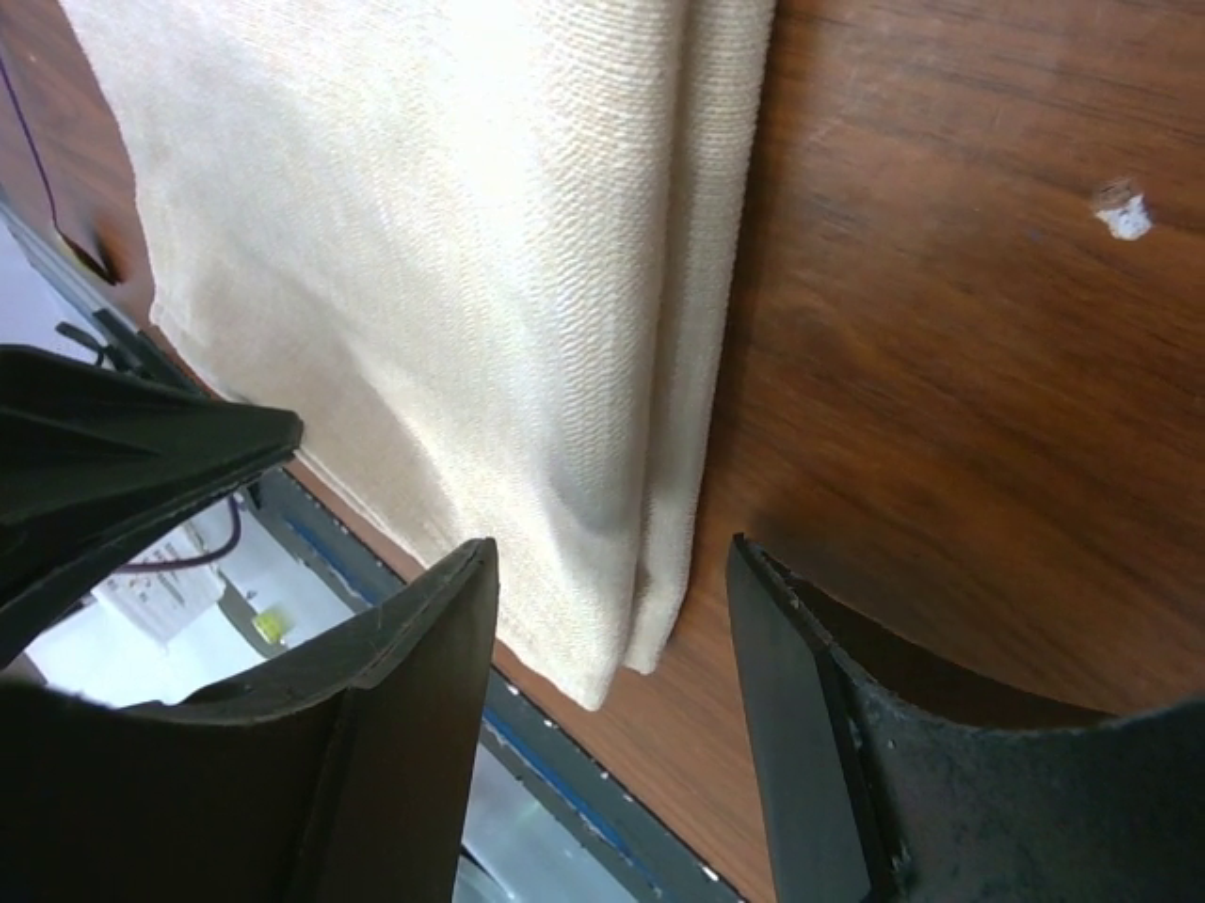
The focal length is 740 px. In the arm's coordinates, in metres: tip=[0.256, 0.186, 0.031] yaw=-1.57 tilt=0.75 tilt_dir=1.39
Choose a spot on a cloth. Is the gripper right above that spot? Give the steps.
Cloth: pixel (441, 221)
Going straight down, the gripper lands at: (648, 520)
Error right in the image ≈ -0.059 m
Error up in the image ≈ 0.047 m
Image right, in the arm's axes = (cos(yaw), sin(yaw)) = (cos(-1.57), sin(-1.57)) = (0.001, -1.000)
Image up, in the arm's axes = (-sin(yaw), cos(yaw)) = (1.000, 0.001)
Move = error right × image right + error up × image up = -0.059 × (0.001, -1.000) + 0.047 × (1.000, 0.001) = (0.047, 0.059) m
New position = tip + move = (0.256, 0.186) + (0.047, 0.059) = (0.303, 0.245) m
Distance to move = √(0.047² + 0.059²) = 0.075 m
Lined up (within 0.02 m)? 0.075 ≥ 0.02, so no
